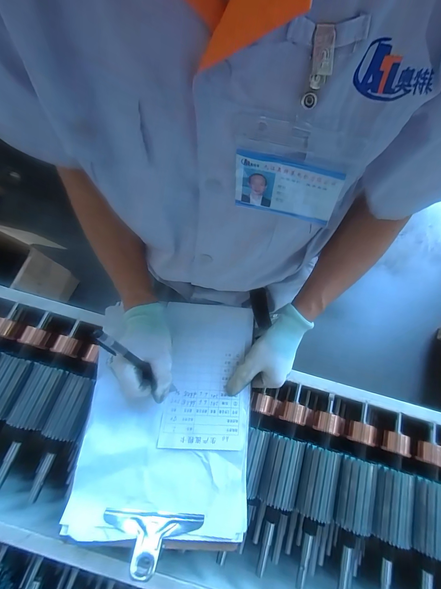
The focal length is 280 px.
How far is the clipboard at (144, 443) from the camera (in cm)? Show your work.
Edges: (167, 304), (165, 548)
True span ≈ 33.5 cm
Span in pixels = √((167 - 165)² + (548 - 304)²) = 244 px
Distance from the camera = focal length × true span / span in pixels = 280 × 33.5 / 244 = 38.4 cm
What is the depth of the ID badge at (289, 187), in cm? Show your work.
Edges: (235, 172), (339, 198)
True span ≈ 9.0 cm
Span in pixels = √((339 - 235)² + (198 - 172)²) = 107 px
Distance from the camera = focal length × true span / span in pixels = 280 × 9.0 / 107 = 23.6 cm
